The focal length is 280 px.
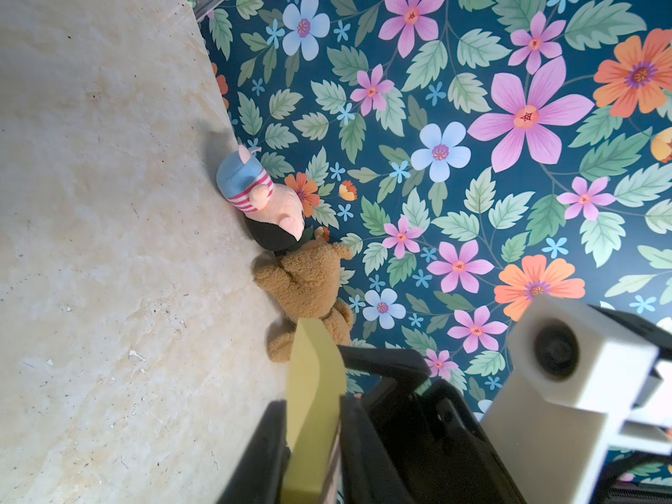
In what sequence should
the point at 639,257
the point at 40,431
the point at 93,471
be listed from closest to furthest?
1. the point at 40,431
2. the point at 93,471
3. the point at 639,257

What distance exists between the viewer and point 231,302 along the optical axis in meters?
0.441

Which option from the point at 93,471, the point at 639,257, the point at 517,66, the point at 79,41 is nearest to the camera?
the point at 93,471

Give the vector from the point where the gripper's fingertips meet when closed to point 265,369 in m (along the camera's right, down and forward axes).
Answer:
(-0.120, 0.143, 0.394)

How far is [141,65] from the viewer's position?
0.366 metres

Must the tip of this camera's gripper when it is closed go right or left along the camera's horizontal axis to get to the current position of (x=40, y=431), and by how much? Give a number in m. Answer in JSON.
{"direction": "left", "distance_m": 0.240}

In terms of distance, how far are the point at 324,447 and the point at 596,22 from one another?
0.548m

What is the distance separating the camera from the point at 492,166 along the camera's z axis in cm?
46.3

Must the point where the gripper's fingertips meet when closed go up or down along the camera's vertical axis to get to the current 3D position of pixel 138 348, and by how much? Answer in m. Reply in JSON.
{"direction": "down", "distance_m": 0.050}

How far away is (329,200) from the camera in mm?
567

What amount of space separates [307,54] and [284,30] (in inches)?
2.14

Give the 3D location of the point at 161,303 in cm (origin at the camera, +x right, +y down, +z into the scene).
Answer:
(-21.6, 5.9, 33.3)

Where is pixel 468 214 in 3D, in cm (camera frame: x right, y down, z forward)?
(22.4, -6.0, 49.8)

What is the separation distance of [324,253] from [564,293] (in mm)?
404

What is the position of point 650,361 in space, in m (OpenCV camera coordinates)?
(0.078, 0.025, 0.075)

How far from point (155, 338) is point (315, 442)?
32.3cm

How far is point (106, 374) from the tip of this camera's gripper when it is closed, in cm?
29.0

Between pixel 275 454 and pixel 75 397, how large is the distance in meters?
0.294

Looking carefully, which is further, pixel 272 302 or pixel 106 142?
pixel 272 302

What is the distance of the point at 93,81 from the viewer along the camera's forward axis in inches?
11.99

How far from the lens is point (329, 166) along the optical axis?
0.543m

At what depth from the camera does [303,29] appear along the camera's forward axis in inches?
18.77

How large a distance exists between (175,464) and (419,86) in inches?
23.29

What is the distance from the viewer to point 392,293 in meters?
0.595

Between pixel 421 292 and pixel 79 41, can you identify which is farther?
pixel 421 292

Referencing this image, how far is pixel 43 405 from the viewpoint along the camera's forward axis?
0.720ft

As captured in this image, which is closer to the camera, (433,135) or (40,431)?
(40,431)
